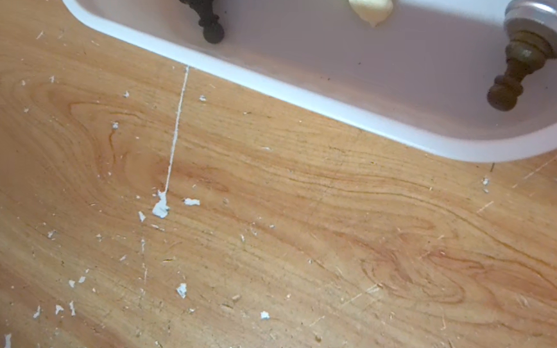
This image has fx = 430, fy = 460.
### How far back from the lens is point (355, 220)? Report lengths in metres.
about 0.20m

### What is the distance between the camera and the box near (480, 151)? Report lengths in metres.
about 0.12m

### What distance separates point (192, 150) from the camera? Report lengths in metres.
about 0.25m

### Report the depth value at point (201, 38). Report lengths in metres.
about 0.25m

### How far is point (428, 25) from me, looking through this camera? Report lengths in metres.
about 0.19m

